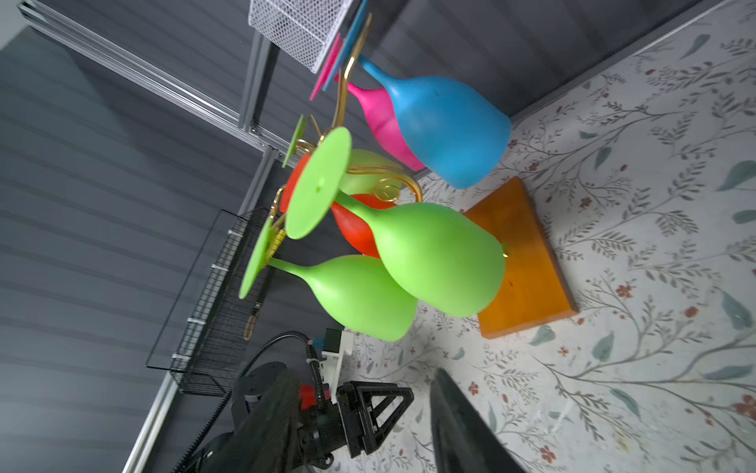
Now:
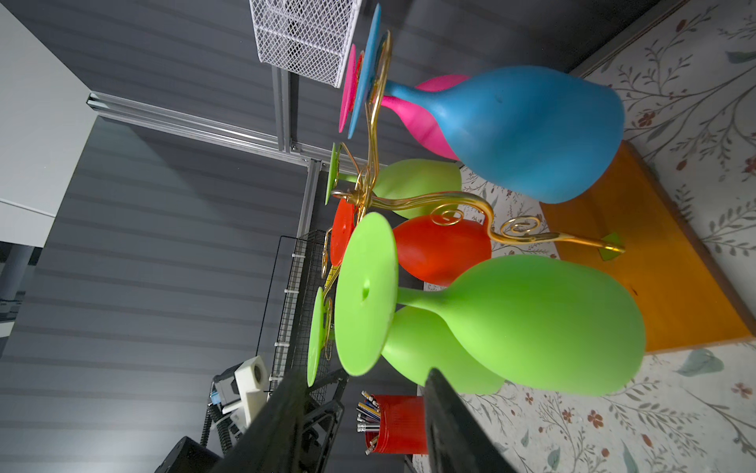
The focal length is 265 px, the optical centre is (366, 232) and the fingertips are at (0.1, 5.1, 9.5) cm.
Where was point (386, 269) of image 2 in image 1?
[339, 169]
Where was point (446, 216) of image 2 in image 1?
[386, 191]
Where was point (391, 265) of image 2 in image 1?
[343, 166]
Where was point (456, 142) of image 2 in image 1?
[404, 119]
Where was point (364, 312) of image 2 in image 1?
[317, 197]
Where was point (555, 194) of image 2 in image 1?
[461, 175]
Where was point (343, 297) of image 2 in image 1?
[300, 193]
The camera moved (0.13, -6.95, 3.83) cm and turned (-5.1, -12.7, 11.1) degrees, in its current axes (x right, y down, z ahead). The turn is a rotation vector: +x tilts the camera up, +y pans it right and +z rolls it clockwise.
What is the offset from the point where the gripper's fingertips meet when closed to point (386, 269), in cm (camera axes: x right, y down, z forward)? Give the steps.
Same point in image 1: (339, 169)
Lens distortion: small
Without the rotation = (339, 169) rotated by (5.1, 12.7, -11.1) degrees = (383, 145)
Parallax in y = 145 - 269 = -124 px
Pixels from centre = 145 - 232 = -87 px
Depth = (focal length · move down - pixels from centre · move ahead) / parallax = (265 · (-6.95) - (-87) · 3.83) / (-124) = (-1841.75 - (-333.21)) / (-124) = -1508.54 / (-124) = 12.2 cm
Right of the camera = (x - centre x) · depth / focal length = (386 - 366) · 12.2 / 265 = 0.9 cm
Down from the camera = (y - centre y) · depth / focal length = (269 - 232) · 12.2 / 265 = 1.7 cm
Offset = (right, down, depth) - fingertips = (0.9, 1.7, 12.2) - (0.1, 5.1, 9.5) = (0.8, -3.4, 2.7) cm
Between the fingers? no
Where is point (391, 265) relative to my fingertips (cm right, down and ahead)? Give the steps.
Same point in image 1: (343, 166)
Lens distortion: small
Without the rotation = (343, 166) rotated by (5.1, 12.7, -11.1) degrees = (387, 140)
Parallax in y = 140 - 265 = -125 px
Pixels from centre = 140 - 232 = -92 px
Depth = (focal length · move down - pixels from centre · move ahead) / parallax = (265 · (-6.95) - (-92) · 3.83) / (-125) = (-1841.75 - (-352.36)) / (-125) = -1489.39 / (-125) = 11.9 cm
Right of the camera = (x - centre x) · depth / focal length = (391 - 366) · 11.9 / 265 = 1.1 cm
Down from the camera = (y - centre y) · depth / focal length = (265 - 232) · 11.9 / 265 = 1.5 cm
Offset = (right, down, depth) - fingertips = (1.1, 1.5, 11.9) - (0.1, 5.1, 9.5) = (1.0, -3.6, 2.4) cm
Between the fingers? no
